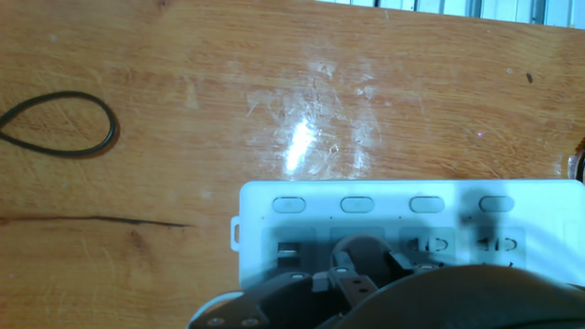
> Calculate the distance from the socket at 401,228 to the spot at pixel 427,15.
15.2 centimeters
> Is the socket at 401,228 in excess of 17 centimeters from the lens? Answer yes or no.
Yes
> I want to know how far the spot at pixel 441,246 is from the camera.
25.3 centimeters
> Please report the distance between the lens and the spot at pixel 293,193.
25.4 centimeters
> What's the as-the-crow-flies distance from the spot at pixel 503,57 to the spot at pixel 471,58?
2.2 centimeters
> The spot at pixel 427,15 is how far from the camera?
29.2 centimeters
> Please report the distance between the lens and the spot at pixel 503,57.
29.0 centimeters
